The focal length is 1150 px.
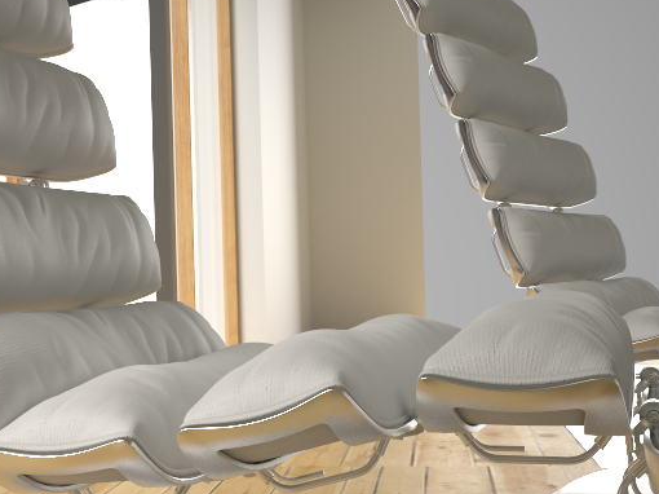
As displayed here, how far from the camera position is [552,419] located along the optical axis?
2.42 ft

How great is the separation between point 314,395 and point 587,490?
4.41 feet

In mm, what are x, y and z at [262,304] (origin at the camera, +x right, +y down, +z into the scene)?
(-317, 273, 5422)

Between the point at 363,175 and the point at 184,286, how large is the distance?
3.32m

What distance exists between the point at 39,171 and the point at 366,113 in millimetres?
6322

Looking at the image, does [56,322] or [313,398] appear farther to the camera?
[56,322]

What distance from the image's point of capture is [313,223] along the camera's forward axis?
752 centimetres

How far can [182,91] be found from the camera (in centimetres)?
441

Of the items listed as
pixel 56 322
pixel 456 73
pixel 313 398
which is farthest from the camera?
pixel 456 73

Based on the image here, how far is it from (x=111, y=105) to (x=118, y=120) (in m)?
0.08

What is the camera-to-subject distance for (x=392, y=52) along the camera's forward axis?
7.50 metres

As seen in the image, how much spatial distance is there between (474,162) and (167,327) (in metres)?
0.87

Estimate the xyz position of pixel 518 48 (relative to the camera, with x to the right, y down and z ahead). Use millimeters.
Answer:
(381, -401, 2350)

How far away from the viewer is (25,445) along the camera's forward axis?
800 millimetres

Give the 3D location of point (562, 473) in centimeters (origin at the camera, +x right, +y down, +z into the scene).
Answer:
(47, 46, 234)

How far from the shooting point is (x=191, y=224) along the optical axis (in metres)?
4.43

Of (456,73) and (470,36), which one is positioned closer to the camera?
(456,73)

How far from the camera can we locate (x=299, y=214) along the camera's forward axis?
22.8ft

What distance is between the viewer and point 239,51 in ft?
17.9

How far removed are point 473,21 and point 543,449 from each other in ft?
3.43

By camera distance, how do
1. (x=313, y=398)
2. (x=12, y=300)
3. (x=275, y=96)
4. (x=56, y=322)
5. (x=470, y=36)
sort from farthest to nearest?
(x=275, y=96) > (x=470, y=36) > (x=12, y=300) > (x=56, y=322) > (x=313, y=398)

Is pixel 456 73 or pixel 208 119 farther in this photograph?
pixel 208 119

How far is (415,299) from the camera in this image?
7460mm
